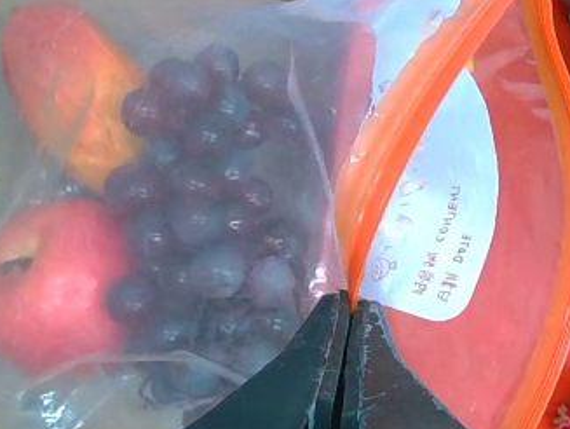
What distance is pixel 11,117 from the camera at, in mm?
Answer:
about 353 mm
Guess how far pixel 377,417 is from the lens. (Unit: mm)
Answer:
about 83 mm
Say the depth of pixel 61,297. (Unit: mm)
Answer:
about 300 mm
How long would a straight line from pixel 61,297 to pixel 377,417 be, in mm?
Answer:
about 240 mm
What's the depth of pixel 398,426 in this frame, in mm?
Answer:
about 80 mm
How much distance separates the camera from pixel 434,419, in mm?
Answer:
about 82 mm
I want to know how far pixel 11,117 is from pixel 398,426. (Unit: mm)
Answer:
about 318 mm
